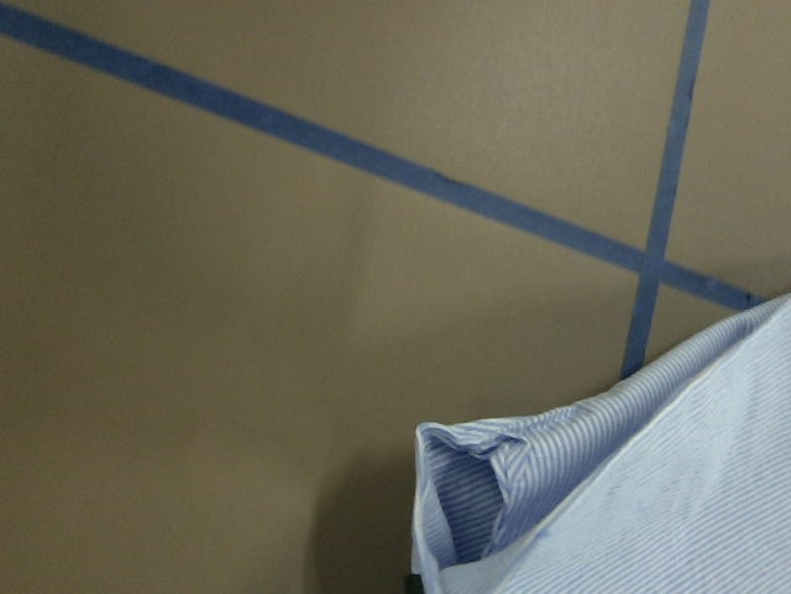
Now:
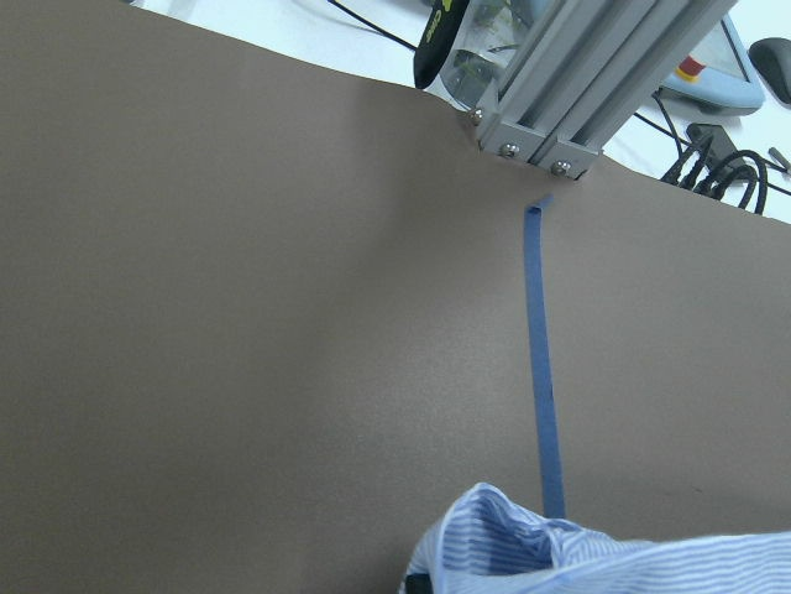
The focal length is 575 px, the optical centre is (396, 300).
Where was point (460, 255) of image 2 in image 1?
out of view
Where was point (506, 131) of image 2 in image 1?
out of view
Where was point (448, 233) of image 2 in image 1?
out of view
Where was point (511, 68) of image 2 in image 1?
out of view
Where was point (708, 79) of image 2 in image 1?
out of view
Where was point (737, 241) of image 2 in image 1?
out of view
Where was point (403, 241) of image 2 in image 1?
out of view
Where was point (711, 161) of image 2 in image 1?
out of view
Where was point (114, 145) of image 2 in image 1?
out of view
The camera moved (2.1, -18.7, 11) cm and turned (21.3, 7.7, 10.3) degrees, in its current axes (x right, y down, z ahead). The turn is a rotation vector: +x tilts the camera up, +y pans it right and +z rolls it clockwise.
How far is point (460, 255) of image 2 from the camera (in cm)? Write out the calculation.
Match in image 1: out of view, so can't triangulate
Depth by eye: about 27.7 cm
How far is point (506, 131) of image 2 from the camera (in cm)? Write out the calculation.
Match in image 1: out of view, so can't triangulate
Depth by eye: about 30.0 cm
